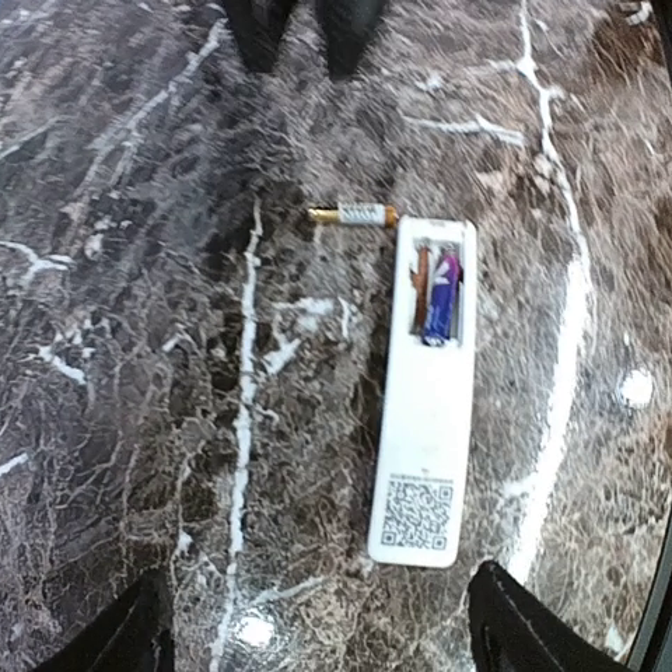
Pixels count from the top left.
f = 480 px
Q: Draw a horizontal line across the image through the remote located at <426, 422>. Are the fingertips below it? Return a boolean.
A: true
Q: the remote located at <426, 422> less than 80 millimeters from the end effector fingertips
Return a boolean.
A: false
